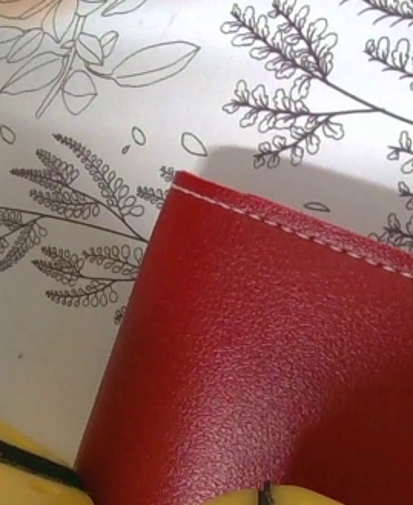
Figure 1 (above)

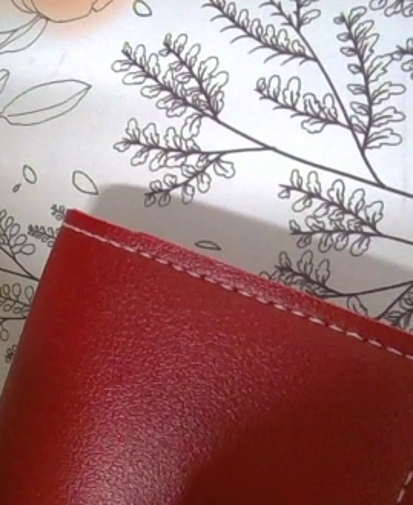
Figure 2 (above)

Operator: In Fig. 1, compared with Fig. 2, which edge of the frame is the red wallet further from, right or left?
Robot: left
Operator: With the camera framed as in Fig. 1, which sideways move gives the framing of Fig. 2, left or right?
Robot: right
